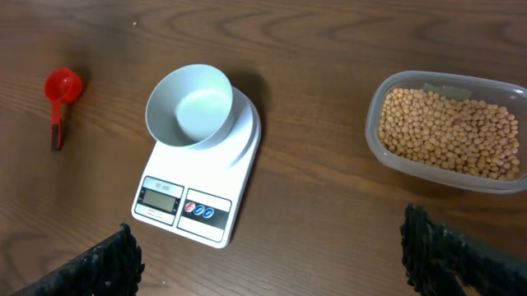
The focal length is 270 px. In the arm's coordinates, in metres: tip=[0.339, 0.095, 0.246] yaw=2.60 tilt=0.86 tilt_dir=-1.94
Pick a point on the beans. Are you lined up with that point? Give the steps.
Beans: at (449, 131)
Where the gripper would land, going straight down: (302, 259)
Error right in the picture ≈ 0.169 m
Error up in the picture ≈ 0.126 m
Picture right, in the arm's axes = (cos(yaw), sin(yaw)) = (cos(2.60), sin(2.60)) = (-0.857, 0.516)
Picture up, in the arm's axes = (-sin(yaw), cos(yaw)) = (-0.516, -0.857)
Move = error right × picture right + error up × picture up = 0.169 × (-0.857, 0.516) + 0.126 × (-0.516, -0.857) = (-0.210, -0.021) m
Target = tip + move = (0.339, 0.095) + (-0.210, -0.021) = (0.129, 0.074) m
Length of the move = √((-0.210)² + (-0.021)²) = 0.211 m
Lined up (within 0.02 m)? 0.211 ≥ 0.02, so no
